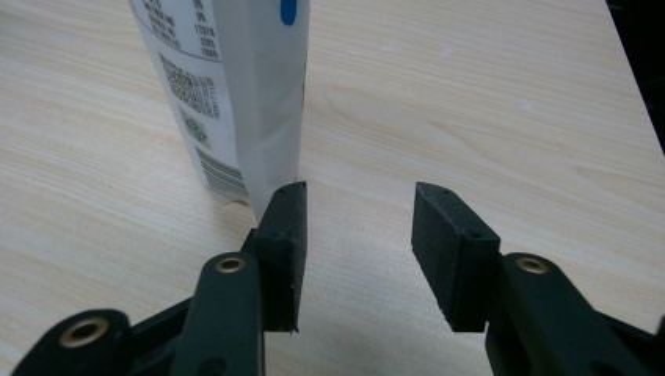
At which pixel can you see the pouch, and how far away, in metres?

(x=228, y=94), 0.093 m

How far away does pixel (x=101, y=163) sit from the point where this was shot (metres)? Digits only.

0.173

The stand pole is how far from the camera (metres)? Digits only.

not visible

